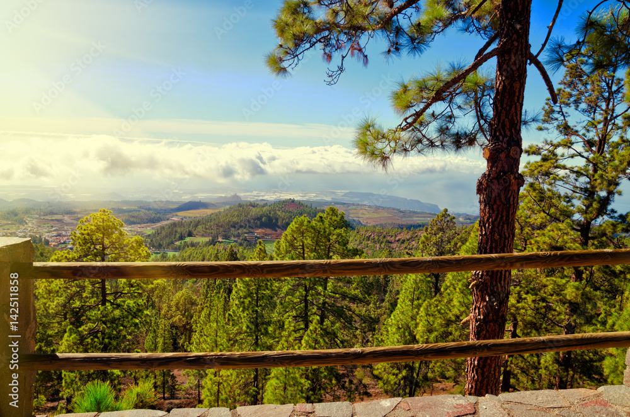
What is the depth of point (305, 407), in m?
2.232
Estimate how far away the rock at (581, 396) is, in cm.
238.3
